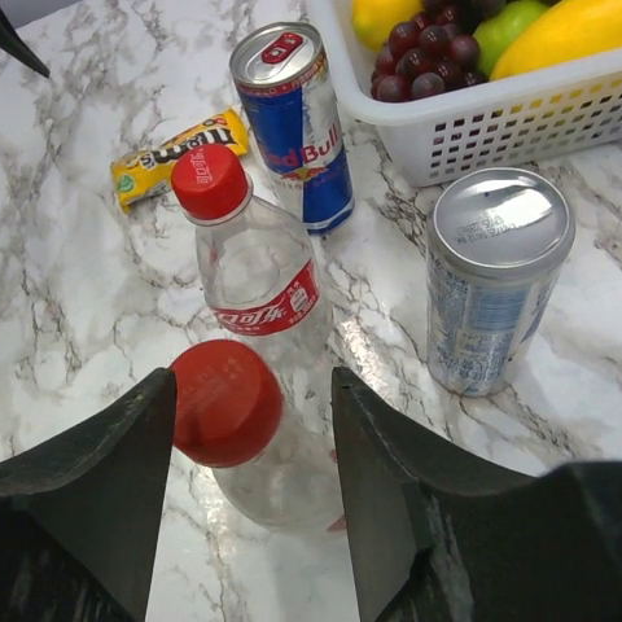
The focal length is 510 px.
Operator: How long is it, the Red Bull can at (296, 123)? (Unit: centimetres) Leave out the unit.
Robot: 13.5
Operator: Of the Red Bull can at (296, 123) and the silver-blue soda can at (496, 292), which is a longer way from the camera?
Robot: Red Bull can
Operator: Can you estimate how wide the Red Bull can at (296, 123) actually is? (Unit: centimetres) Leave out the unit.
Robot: 5.0
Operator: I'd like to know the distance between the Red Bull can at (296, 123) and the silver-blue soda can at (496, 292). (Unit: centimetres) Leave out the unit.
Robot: 15.3
